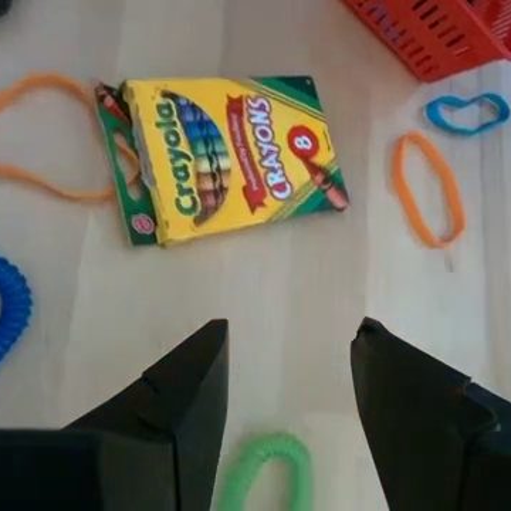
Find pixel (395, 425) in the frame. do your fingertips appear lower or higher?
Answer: higher
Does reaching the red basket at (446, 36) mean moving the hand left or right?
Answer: right
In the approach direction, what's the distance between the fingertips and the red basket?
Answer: 7.0 inches
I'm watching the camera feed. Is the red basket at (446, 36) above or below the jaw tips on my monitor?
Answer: above
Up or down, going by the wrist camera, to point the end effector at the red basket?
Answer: up
